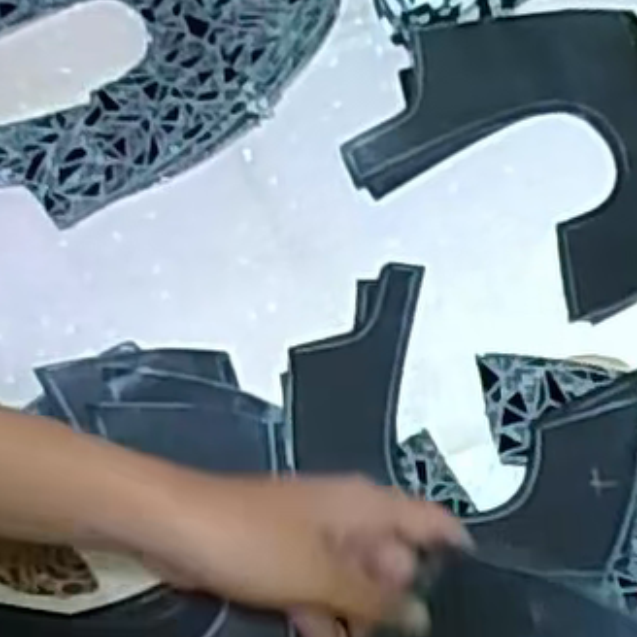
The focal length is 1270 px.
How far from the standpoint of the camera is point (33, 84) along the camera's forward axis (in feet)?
2.42

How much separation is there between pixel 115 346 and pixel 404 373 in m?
0.15

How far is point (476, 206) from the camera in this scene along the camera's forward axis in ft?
2.32

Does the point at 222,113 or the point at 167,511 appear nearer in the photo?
the point at 167,511

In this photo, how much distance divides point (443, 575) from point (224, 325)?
224mm

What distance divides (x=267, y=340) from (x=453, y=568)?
8.18 inches

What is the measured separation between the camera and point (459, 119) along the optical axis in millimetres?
720

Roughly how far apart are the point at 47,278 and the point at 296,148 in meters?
0.16

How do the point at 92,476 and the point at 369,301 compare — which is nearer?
the point at 92,476

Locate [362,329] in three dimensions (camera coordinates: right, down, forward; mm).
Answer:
(23, 6, 679)

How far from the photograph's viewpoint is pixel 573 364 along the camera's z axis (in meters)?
0.66

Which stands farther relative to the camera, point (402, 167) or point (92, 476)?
point (402, 167)

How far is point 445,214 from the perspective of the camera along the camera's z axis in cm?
70.8

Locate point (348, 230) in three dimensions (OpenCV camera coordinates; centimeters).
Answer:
(1.7, -4.9, 70.6)

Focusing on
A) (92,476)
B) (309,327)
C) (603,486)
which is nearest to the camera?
(92,476)

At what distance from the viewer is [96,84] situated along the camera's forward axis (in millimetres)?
732

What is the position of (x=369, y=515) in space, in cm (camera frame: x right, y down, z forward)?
(2.0, 7.8, 50.2)

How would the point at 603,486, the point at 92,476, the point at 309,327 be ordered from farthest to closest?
the point at 309,327, the point at 603,486, the point at 92,476

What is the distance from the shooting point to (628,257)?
27.10 inches

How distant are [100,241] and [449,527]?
0.29 m

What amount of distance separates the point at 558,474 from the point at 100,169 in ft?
0.98

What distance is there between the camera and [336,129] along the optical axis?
0.72 m

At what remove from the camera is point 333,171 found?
71.8 centimetres
